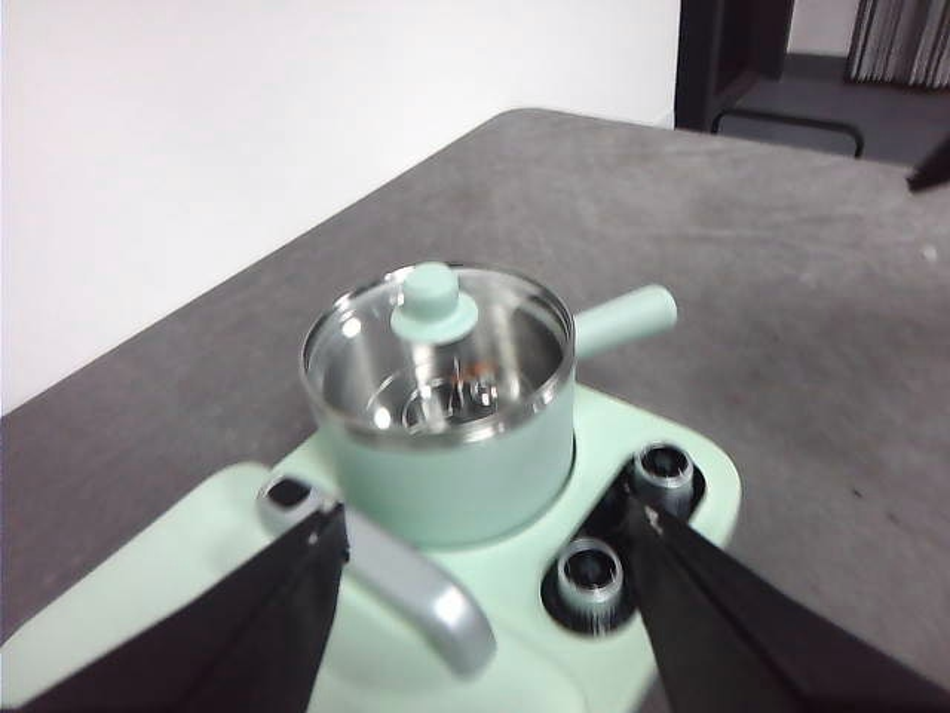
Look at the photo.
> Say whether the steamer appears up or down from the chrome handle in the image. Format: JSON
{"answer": "up"}
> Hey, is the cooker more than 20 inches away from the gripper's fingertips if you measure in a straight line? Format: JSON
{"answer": false}
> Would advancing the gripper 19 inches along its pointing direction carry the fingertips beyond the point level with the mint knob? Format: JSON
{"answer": true}
